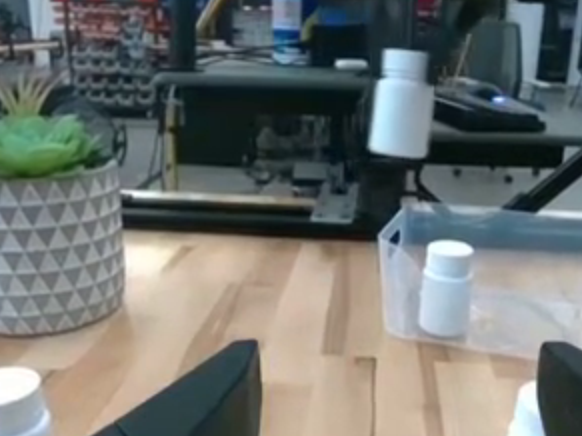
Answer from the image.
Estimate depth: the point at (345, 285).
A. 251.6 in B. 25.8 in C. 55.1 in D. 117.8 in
B
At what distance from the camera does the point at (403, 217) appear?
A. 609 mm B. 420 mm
A
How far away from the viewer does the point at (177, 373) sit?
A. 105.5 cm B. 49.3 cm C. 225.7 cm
B
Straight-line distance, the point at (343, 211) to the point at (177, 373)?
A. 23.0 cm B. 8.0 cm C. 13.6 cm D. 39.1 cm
D
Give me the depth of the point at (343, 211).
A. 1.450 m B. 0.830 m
B
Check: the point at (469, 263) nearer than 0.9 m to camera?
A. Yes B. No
A
